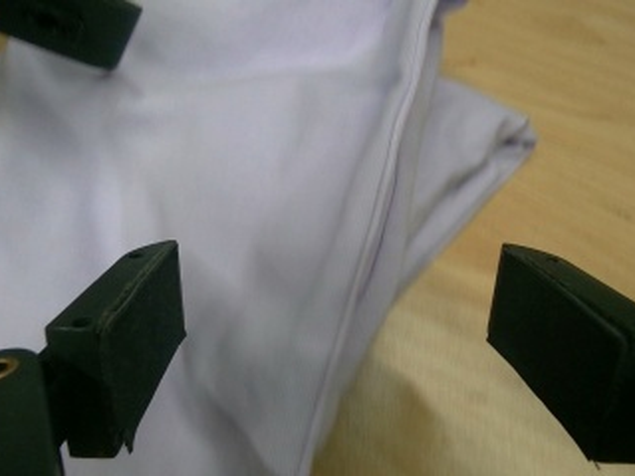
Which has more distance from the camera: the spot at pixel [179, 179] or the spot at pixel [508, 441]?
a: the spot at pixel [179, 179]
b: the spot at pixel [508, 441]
a
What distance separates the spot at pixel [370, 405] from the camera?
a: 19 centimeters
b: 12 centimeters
b
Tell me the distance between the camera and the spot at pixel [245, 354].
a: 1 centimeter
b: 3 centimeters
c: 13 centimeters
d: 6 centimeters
c
